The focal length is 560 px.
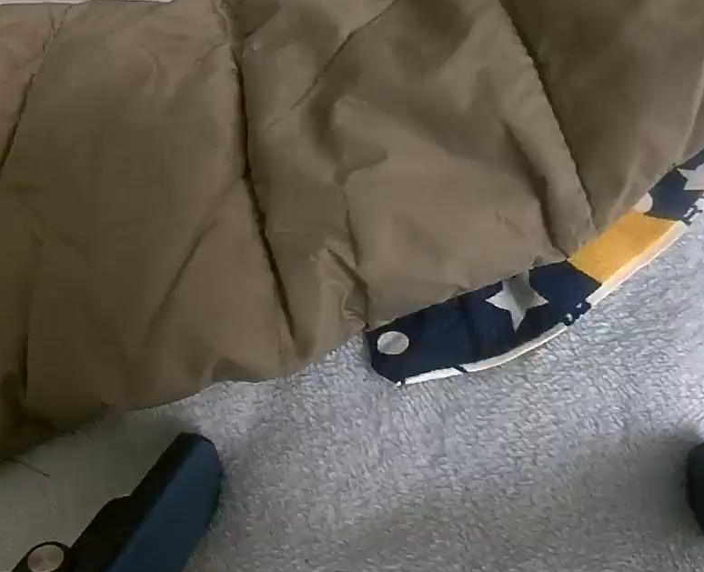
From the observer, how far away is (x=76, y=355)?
11.2 cm

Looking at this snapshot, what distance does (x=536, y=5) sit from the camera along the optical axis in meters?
0.121

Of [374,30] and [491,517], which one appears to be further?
[374,30]

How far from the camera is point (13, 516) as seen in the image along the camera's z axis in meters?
0.103

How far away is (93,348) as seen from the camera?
11.3 centimetres

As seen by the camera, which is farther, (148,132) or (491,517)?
(148,132)

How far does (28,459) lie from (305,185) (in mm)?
92

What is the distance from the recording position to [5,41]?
159mm

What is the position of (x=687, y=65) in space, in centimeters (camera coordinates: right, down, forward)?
(7.3, -5.0, 10.2)

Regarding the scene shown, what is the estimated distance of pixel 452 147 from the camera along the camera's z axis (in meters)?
0.121

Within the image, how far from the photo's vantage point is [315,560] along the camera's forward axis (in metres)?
0.098

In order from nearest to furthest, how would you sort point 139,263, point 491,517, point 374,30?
point 491,517 → point 139,263 → point 374,30

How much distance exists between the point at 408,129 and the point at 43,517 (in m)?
0.122

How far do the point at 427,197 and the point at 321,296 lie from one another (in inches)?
1.22

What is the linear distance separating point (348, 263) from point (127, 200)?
5.6 centimetres

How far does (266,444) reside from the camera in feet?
0.371

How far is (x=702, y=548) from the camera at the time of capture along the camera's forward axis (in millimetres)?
87

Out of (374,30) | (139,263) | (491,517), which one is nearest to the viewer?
(491,517)

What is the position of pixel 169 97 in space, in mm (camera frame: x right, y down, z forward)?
(-53, -51, 146)

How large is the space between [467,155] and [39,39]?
16.0cm

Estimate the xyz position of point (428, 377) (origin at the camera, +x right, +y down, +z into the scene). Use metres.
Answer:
(0.016, 0.020, 0.119)

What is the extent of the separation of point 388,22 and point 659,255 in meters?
0.096

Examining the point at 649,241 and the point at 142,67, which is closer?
the point at 649,241
